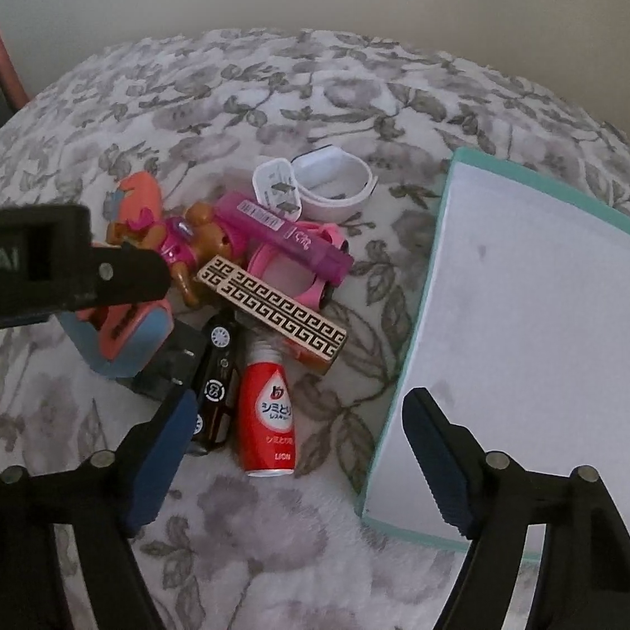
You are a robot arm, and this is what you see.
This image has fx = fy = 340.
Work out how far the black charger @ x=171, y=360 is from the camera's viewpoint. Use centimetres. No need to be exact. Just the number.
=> 14
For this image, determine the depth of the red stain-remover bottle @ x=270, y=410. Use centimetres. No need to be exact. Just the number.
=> 15
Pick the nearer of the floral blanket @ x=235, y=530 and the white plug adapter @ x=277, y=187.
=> floral blanket
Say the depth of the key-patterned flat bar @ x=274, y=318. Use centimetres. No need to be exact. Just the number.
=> 16
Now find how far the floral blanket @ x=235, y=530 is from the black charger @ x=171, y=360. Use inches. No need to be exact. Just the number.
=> 4
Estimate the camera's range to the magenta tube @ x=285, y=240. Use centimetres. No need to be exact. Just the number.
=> 17
